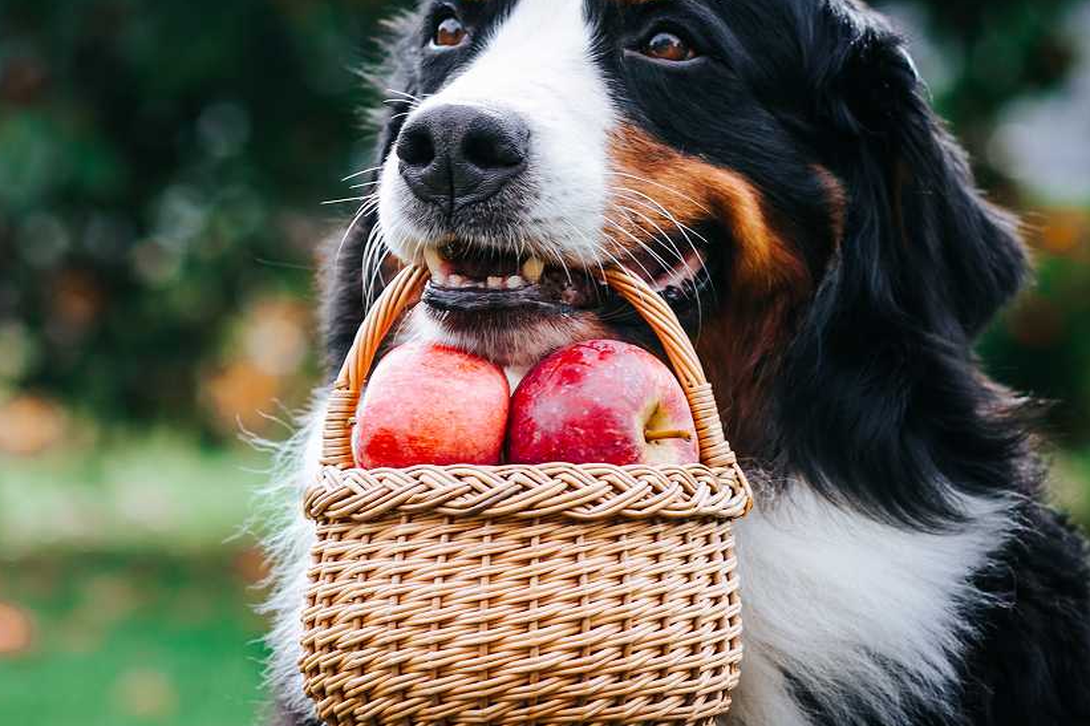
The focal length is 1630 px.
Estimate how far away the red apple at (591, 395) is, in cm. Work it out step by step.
Edges: (510, 408), (690, 408)
Physical size ≈ 22.8 cm
Size in the image = 690 - 510 = 180 px
Distance = focal length × physical size / size in the image = 1630 × 22.8 / 180 = 206.5 cm
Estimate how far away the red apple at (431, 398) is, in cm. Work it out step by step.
Edges: (357, 407), (510, 407)
Physical size ≈ 19.4 cm
Size in the image = 510 - 357 = 153 px
Distance = focal length × physical size / size in the image = 1630 × 19.4 / 153 = 206.7 cm
